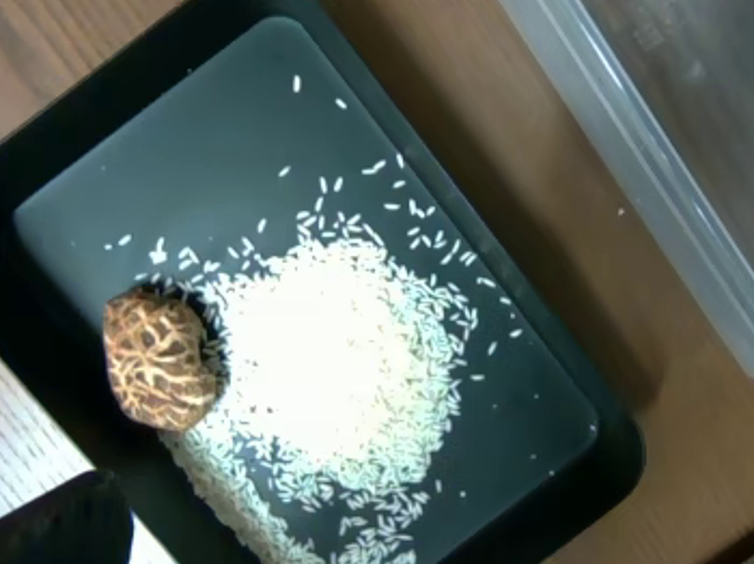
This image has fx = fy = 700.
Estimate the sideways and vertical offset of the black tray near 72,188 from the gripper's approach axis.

175mm to the left, then 37mm down.

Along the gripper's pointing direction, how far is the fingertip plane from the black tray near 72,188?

222mm.

